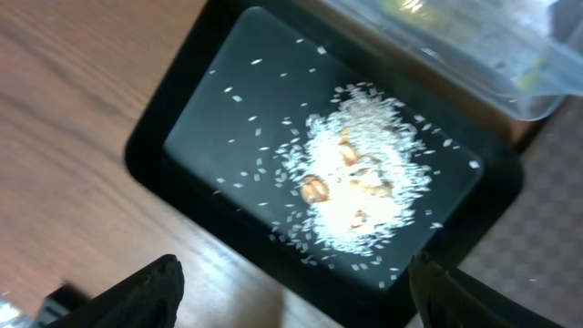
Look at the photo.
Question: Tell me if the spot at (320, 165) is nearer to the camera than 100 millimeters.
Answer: no

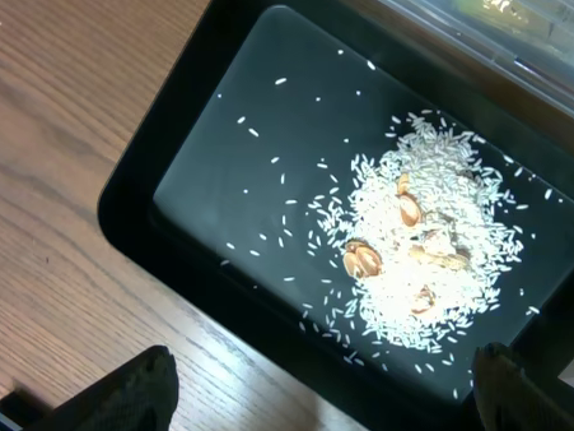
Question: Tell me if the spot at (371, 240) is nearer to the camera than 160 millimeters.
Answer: no

